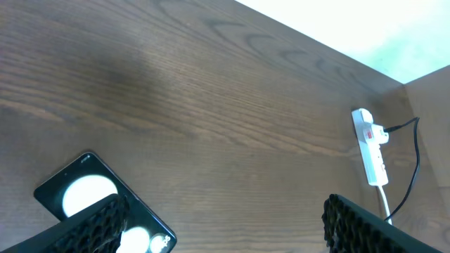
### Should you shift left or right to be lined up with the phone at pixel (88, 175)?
left

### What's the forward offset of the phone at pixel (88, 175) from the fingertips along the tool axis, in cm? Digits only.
14.6

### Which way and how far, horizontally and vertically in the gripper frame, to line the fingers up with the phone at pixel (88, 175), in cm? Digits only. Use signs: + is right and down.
-16.5, 9.9

